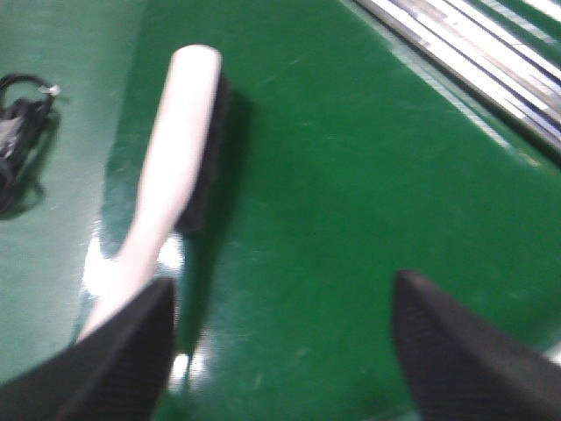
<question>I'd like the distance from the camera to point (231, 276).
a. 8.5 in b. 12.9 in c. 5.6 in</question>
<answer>b</answer>
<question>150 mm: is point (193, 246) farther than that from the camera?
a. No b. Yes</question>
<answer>b</answer>
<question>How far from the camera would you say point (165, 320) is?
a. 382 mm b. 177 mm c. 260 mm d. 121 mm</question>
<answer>d</answer>
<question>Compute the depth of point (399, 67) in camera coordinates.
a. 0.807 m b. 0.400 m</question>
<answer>b</answer>
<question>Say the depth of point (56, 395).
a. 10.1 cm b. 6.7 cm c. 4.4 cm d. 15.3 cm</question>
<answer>b</answer>
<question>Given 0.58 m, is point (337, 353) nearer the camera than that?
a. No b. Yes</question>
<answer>b</answer>
